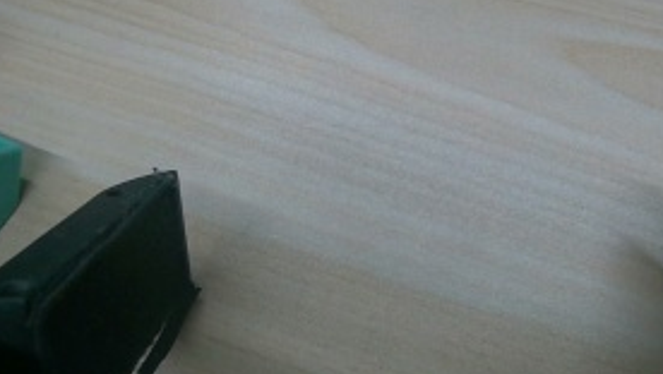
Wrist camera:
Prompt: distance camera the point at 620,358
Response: 8.8 cm.

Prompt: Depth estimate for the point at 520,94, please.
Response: 11.2 cm.

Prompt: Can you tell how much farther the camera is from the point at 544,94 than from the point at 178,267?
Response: 2.5 cm.

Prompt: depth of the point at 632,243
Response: 9.6 cm.

